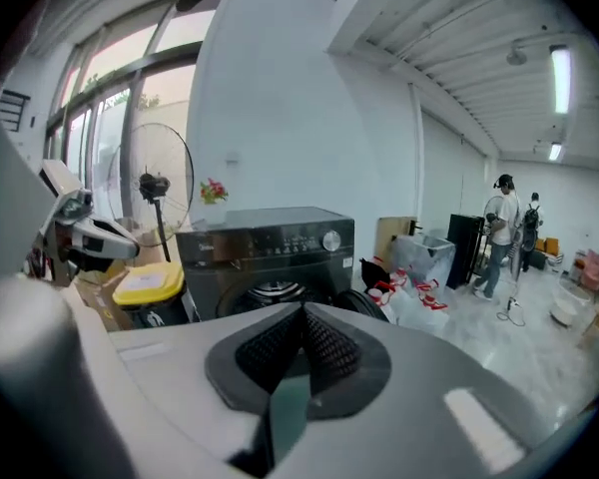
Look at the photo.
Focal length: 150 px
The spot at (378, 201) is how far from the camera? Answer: Roughly 1314 mm from the viewpoint.
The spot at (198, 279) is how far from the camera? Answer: Roughly 439 mm from the viewpoint.
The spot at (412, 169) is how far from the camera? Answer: Roughly 1301 mm from the viewpoint.
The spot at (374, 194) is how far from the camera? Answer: Roughly 1286 mm from the viewpoint.
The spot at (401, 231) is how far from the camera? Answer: Roughly 1446 mm from the viewpoint.
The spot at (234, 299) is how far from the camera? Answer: Roughly 481 mm from the viewpoint.
